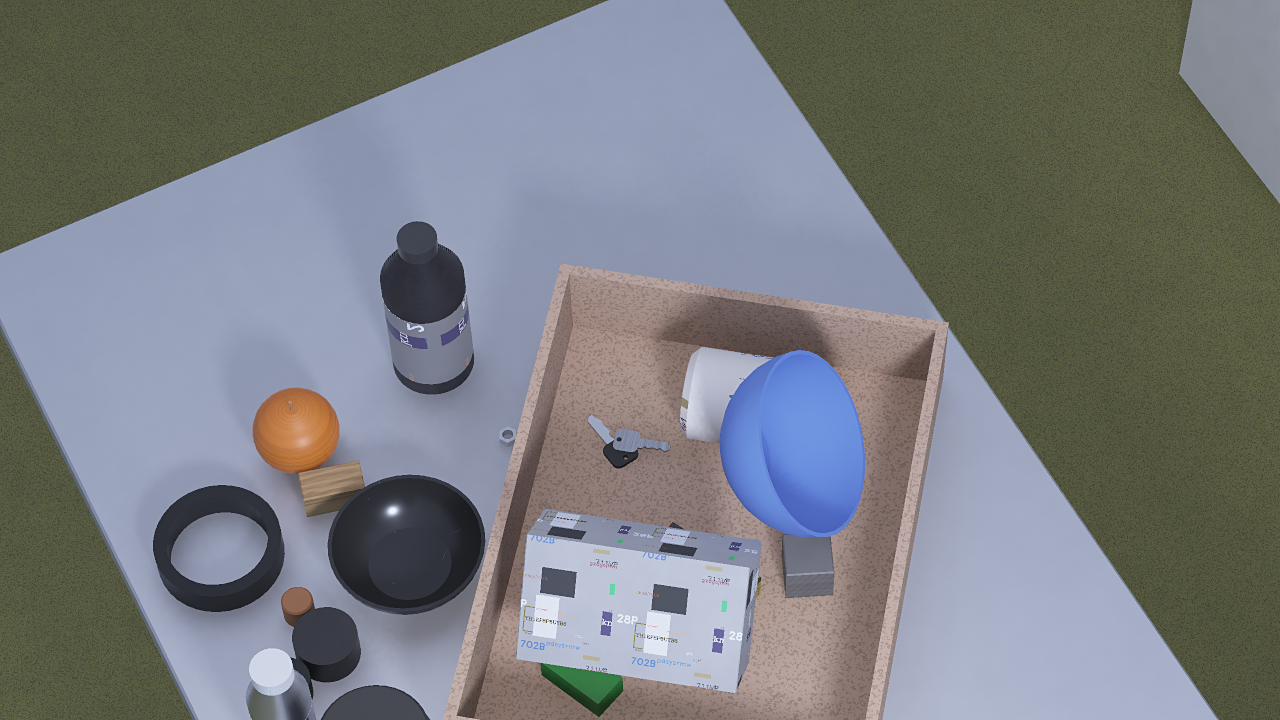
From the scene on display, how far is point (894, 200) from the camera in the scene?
3766 mm

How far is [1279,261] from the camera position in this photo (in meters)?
3.708

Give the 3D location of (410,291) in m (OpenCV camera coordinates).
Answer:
(-0.171, -0.051, 2.445)

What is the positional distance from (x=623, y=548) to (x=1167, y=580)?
1.310 meters

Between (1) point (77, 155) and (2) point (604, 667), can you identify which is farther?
(1) point (77, 155)

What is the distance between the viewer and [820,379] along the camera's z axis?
7.988 ft

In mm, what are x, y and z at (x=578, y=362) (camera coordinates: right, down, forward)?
(-48, 2, 2558)

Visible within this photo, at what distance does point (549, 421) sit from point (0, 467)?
1242mm

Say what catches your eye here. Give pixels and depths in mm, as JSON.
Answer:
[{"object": "nut", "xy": [506, 432], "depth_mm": 2524}, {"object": "key", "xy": [608, 448], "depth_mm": 2510}]

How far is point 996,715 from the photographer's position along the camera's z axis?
2387 mm

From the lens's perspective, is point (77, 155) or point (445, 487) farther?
point (77, 155)

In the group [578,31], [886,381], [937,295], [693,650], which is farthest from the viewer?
[937,295]

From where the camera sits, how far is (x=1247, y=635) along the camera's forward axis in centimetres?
345.0

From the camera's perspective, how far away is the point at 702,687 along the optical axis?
2329 mm

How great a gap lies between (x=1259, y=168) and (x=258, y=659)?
182.4 cm

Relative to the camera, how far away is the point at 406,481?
8.097ft

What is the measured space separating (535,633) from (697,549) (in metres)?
0.131

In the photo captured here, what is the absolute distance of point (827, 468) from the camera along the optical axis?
8.037ft
